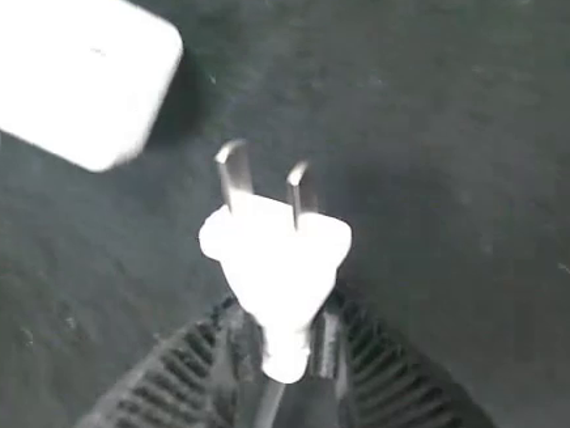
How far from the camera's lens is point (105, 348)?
0.147 meters

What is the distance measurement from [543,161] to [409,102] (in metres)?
0.033

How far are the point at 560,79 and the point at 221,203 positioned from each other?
0.079m

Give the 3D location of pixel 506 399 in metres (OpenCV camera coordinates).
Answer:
(0.056, 0.047, 0.148)

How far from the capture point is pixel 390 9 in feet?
0.405

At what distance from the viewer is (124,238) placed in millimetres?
139

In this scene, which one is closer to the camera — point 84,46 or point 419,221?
point 84,46

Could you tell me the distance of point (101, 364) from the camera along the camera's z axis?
148 mm

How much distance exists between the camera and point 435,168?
0.132 metres

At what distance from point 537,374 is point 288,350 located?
6.8 centimetres

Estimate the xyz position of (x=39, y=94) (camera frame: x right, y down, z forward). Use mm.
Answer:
(-44, -21, 111)

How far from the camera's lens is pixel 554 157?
0.131 metres

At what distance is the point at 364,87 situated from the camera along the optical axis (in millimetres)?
128

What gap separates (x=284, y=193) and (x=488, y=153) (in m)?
0.047

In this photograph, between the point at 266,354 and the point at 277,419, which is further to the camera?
the point at 277,419

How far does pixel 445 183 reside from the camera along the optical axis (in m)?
0.133

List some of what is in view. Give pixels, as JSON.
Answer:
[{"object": "plug", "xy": [276, 250]}]
